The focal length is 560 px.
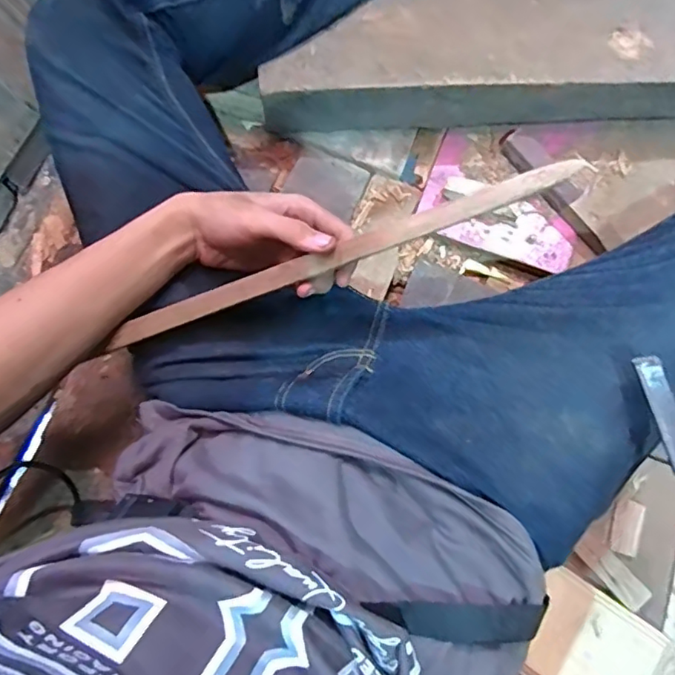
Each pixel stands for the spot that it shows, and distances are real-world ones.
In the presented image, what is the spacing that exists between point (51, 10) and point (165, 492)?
1.403 feet

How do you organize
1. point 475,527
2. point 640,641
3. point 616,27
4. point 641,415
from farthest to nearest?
point 616,27, point 640,641, point 641,415, point 475,527

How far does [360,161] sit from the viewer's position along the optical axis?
671mm

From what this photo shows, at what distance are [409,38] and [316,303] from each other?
1.074ft

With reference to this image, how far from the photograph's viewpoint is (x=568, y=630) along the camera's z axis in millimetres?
537

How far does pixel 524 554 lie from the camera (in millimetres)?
392

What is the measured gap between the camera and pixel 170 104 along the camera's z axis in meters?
0.483

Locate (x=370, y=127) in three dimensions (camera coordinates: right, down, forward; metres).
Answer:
(0.039, -0.247, 0.663)

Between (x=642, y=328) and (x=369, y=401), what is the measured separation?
239 mm

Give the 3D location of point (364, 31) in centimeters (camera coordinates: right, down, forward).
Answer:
(2.9, -32.3, 59.6)

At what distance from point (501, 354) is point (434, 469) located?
0.417 feet

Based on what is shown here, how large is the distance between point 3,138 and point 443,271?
0.507 m

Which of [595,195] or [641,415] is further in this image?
[595,195]

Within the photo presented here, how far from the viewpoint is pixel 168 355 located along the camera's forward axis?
18.06 inches

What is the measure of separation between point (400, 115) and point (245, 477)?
46.7 cm

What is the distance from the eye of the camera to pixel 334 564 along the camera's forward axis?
0.332 m

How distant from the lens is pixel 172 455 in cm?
39.4

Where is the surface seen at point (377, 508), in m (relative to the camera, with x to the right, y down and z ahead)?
(0.026, 0.111, 0.365)

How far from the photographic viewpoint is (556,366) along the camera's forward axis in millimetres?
449

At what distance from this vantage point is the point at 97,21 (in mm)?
477

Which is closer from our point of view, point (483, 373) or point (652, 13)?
point (483, 373)

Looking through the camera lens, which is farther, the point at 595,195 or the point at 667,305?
the point at 595,195

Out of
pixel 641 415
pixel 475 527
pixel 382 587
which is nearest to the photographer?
pixel 382 587
